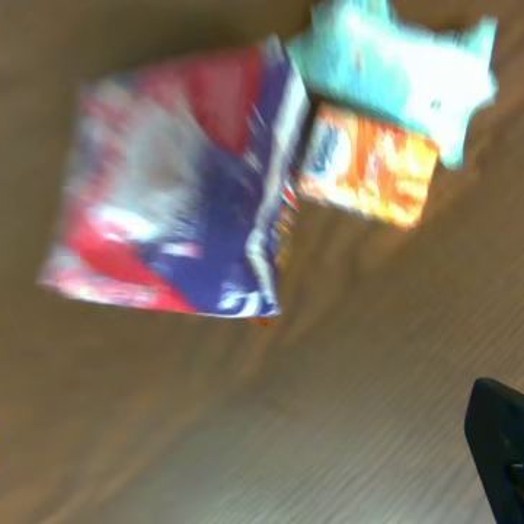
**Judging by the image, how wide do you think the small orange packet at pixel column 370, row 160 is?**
Close to 5.7 cm.

